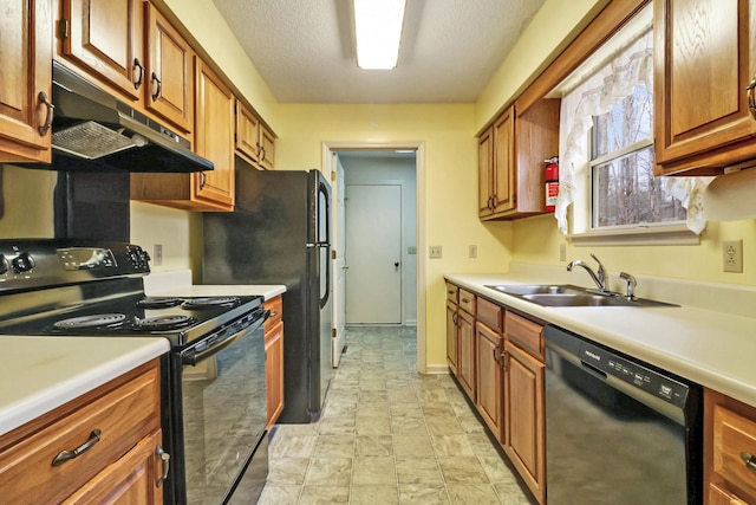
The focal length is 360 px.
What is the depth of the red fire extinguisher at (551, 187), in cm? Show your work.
Edge pixels: (551, 157), (551, 212)
Actual size: about 34.9 cm
Size in pixels = 212 - 157 = 55 px
Distance from the camera = focal length * actual size / size in pixels = 360 * 34.9 / 55 = 228.4 cm
